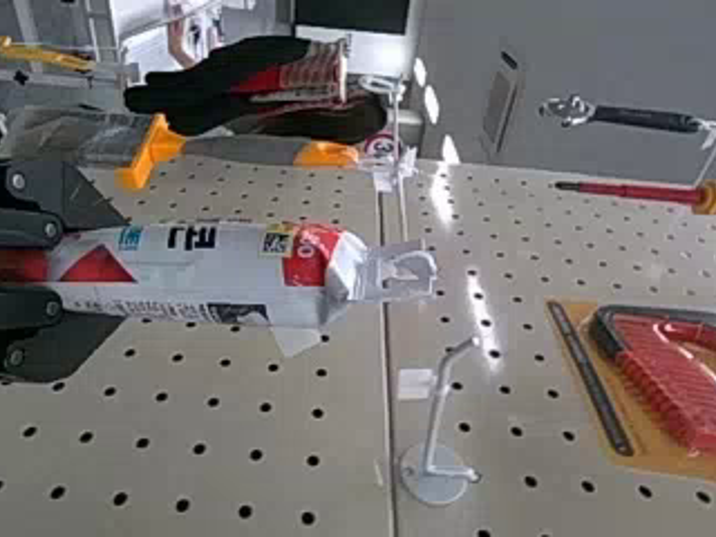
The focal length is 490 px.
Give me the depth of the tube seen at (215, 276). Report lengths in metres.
0.103 metres, roughly.
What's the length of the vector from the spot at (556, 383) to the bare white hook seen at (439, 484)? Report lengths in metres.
Around 0.110 metres.
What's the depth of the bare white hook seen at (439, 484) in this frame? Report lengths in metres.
Estimated at 0.243 metres.
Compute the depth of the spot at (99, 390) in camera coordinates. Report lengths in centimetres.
26.0 centimetres.
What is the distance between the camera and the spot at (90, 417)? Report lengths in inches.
Depth: 9.7 inches.
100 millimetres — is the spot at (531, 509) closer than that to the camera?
No.
